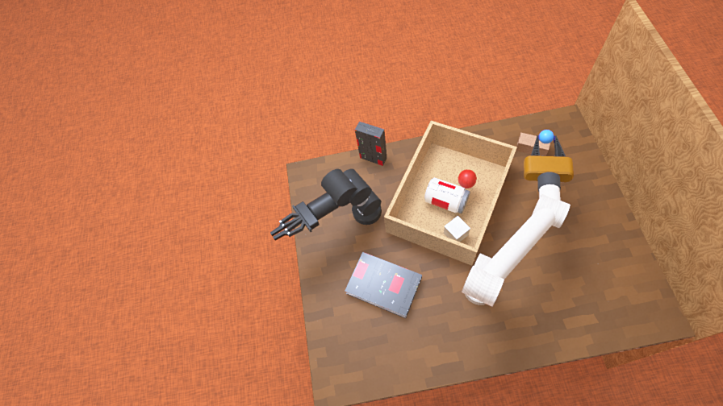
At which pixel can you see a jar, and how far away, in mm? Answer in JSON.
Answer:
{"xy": [446, 196], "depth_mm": 1463}

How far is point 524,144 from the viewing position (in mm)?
1564

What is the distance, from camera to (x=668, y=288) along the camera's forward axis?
4.415ft

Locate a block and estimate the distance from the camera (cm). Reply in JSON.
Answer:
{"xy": [457, 229], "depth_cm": 143.3}

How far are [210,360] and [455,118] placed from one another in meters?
1.757

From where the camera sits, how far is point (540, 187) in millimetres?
1284

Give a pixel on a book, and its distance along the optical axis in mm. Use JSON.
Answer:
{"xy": [383, 284], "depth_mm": 1404}

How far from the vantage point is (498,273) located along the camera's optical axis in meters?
1.076

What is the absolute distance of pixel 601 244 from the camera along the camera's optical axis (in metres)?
1.427

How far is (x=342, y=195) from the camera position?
126.8 centimetres

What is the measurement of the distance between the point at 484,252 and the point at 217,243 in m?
1.422

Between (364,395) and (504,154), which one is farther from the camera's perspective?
(504,154)

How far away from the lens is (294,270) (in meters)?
2.203

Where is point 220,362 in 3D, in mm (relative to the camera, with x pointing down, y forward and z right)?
(720, 2038, -636)

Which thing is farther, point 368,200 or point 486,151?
point 486,151

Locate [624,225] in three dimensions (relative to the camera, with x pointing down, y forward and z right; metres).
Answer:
(0.071, 1.448, 0.845)

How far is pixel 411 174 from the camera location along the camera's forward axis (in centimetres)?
151.6

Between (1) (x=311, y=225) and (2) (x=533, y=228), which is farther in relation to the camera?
(1) (x=311, y=225)

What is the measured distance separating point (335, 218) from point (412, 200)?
0.276m

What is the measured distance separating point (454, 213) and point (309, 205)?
519 millimetres

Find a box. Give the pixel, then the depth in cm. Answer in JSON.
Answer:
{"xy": [528, 144], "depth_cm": 156.1}
